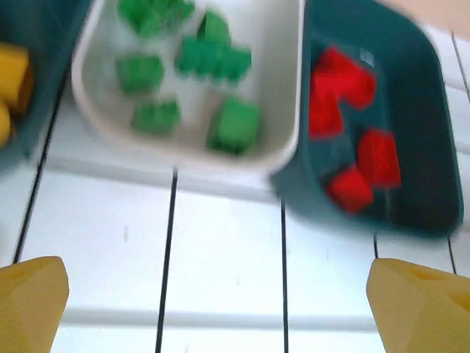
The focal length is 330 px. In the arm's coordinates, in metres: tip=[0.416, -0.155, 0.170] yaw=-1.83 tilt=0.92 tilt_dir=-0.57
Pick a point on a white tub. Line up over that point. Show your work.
White tub: pixel (281, 8)
Spot straight below the gripper: (131, 284)
Gap right in the image ≈ 0.116 m
Gap up in the image ≈ 0.255 m
Image right, in the arm's axes = (cos(yaw), sin(yaw)) = (cos(-1.83), sin(-1.83)) = (-0.256, -0.967)
Image up, in the arm's axes = (-sin(yaw), cos(yaw)) = (0.967, -0.256)
Move = gap right * image right + gap up * image up = 0.116 * (-0.256, -0.967) + 0.255 * (0.967, -0.256) = (0.217, -0.177) m
Goal = tip + move = (0.416, -0.155) + (0.217, -0.177) = (0.633, -0.332) m
Distance to move = sqrt(0.217^2 + (-0.177)^2) = 0.280 m
Lined up before moving (within 0.02 m)? 0.280 >= 0.02, so no
